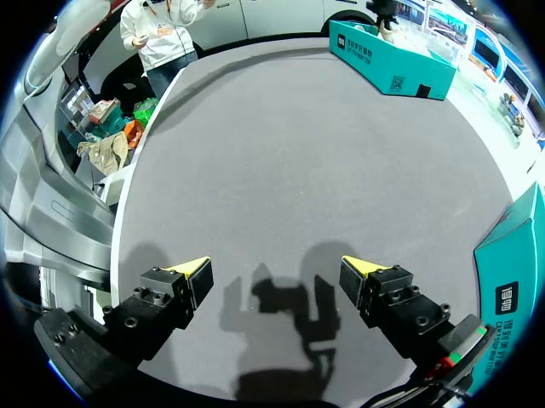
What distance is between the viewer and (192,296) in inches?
2.91

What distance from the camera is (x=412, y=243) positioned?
0.184m

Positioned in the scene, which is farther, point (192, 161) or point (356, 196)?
point (192, 161)

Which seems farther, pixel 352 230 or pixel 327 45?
pixel 327 45

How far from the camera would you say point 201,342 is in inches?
6.20

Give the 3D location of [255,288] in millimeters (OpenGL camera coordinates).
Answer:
(-25, -108, -189)

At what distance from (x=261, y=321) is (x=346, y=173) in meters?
0.226

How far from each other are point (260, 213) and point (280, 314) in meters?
0.130

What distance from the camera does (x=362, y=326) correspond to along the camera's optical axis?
0.149m

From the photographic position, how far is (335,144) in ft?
0.900

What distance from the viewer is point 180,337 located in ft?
0.526

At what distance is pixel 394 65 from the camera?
26.2 cm

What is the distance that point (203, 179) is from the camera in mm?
274

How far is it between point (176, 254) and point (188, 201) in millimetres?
85

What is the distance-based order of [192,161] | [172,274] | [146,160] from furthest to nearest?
1. [146,160]
2. [192,161]
3. [172,274]

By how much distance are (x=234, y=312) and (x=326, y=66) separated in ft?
2.033

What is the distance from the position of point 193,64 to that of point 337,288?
3.298 feet

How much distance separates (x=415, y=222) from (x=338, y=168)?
0.466ft

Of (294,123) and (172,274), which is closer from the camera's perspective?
(172,274)

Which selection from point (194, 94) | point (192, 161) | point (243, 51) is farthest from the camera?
point (243, 51)

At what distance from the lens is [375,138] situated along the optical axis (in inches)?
10.75

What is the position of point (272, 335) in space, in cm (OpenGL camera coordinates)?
(-0.4, -15.9, -15.9)

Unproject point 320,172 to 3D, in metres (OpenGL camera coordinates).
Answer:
(0.063, 0.034, -0.253)
